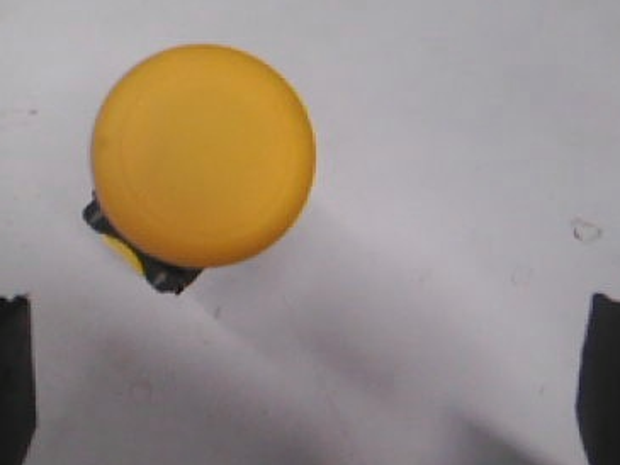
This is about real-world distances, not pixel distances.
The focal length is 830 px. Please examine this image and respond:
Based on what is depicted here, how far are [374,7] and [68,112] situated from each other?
0.089 meters

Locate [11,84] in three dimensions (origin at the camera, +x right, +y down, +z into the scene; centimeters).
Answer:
(-7.5, -3.7, 20.9)

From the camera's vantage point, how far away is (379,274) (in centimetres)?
22.3

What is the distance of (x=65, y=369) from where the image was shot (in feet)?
0.674

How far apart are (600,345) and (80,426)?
0.138m

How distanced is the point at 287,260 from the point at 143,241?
82 millimetres

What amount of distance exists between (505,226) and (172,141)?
120 millimetres

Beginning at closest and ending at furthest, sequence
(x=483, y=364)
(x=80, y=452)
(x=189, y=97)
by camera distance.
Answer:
(x=189, y=97), (x=80, y=452), (x=483, y=364)

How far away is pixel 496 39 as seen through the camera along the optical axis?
237mm

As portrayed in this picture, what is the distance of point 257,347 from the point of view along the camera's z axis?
0.705 ft

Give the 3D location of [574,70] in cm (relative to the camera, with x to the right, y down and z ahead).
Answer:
(7.8, -4.7, 24.1)

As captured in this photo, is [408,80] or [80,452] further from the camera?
[408,80]

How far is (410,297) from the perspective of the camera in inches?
8.79

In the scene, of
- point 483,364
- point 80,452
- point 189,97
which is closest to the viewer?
point 189,97

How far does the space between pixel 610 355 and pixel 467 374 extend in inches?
4.88

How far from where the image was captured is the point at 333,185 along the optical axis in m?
0.223

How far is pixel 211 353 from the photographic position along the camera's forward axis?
0.212 m

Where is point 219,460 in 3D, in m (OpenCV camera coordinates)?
(-0.022, 0.056, 0.210)

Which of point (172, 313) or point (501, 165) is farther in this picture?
point (501, 165)

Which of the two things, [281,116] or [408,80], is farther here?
[408,80]

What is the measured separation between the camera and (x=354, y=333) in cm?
21.9

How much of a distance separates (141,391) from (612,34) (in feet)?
0.550

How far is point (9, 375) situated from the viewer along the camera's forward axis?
0.325ft
